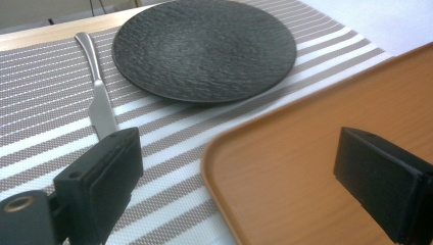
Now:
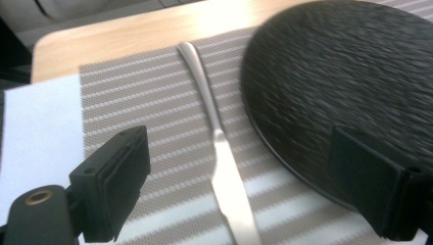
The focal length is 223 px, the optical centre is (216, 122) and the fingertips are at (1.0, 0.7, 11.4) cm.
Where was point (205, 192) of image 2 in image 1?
[83, 117]
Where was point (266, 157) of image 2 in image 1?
[136, 92]
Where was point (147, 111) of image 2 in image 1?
[44, 76]
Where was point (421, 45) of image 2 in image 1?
[248, 21]
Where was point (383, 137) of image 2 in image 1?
[216, 70]
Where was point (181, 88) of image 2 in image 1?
[75, 61]
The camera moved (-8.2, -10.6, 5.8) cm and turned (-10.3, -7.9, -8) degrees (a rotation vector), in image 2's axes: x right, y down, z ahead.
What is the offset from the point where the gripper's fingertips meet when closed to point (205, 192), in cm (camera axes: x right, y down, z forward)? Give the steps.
Same point in image 1: (83, 117)
Lens distortion: small
With the camera's turn undone = (83, 117) rotated by (10.3, 7.9, 8) degrees = (123, 62)
Shift in y = 62 - 192 = -130 px
Pixels from centre = 62 - 122 = -60 px
Depth = (focal length * move down - pixels from centre * move ahead) / shift = (223 * (-10.6) - (-60) * 5.8) / (-130) = (-2363.8 - (-348)) / (-130) = -2015.8 / (-130) = 15.5 cm
Right of the camera = (x - centre x) * depth / focal length = (205 - 216) * 15.5 / 223 = -0.8 cm
Down from the camera = (y - centre y) * depth / focal length = (192 - 122) * 15.5 / 223 = 4.9 cm
From the fingertips = (right, down, depth) - fingertips = (-0.8, 4.9, 15.5) - (1.0, 0.7, 11.4) = (-1.8, 4.2, 4.1) cm
Would closing now pinch that exact spot? no
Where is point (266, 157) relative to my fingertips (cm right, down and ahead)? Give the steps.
Same point in image 1: (136, 92)
Lens distortion: small
With the camera's turn undone = (136, 92) rotated by (10.3, 7.9, 8) degrees = (174, 43)
Shift in y = 43 - 157 = -114 px
Pixels from centre = 43 - 122 = -79 px
Depth = (focal length * move down - pixels from centre * move ahead) / shift = (223 * (-10.6) - (-79) * 5.8) / (-114) = (-2363.8 - (-458.2)) / (-114) = -1905.6 / (-114) = 16.7 cm
Right of the camera = (x - centre x) * depth / focal length = (266 - 216) * 16.7 / 223 = 3.7 cm
Down from the camera = (y - centre y) * depth / focal length = (157 - 122) * 16.7 / 223 = 2.6 cm
From the fingertips = (right, down, depth) - fingertips = (3.7, 2.6, 16.7) - (1.0, 0.7, 11.4) = (2.7, 1.9, 5.3) cm
Would closing now pinch that exact spot? no
